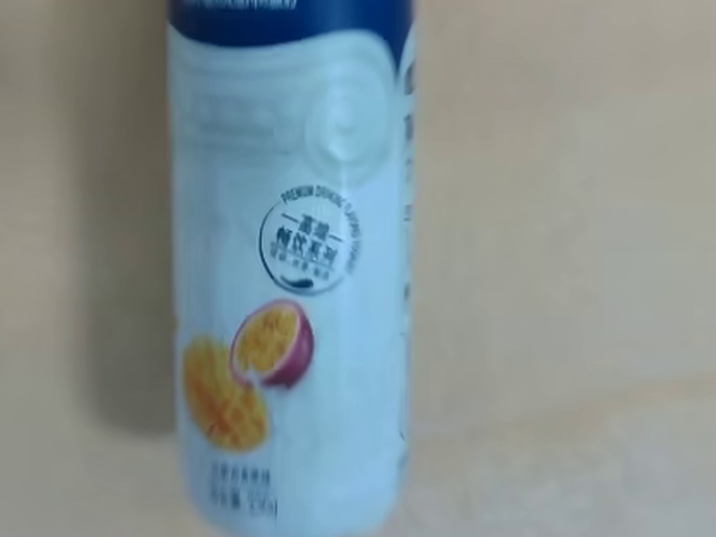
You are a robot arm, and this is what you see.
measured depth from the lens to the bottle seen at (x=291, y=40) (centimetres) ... 17.8
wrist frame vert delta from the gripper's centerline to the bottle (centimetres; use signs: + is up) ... +2.4
